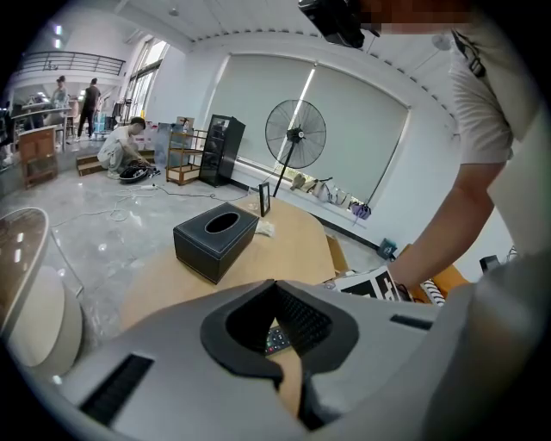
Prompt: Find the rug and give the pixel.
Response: I can't see the rug here.

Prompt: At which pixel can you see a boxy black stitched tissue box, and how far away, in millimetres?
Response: column 215, row 243, 241 mm

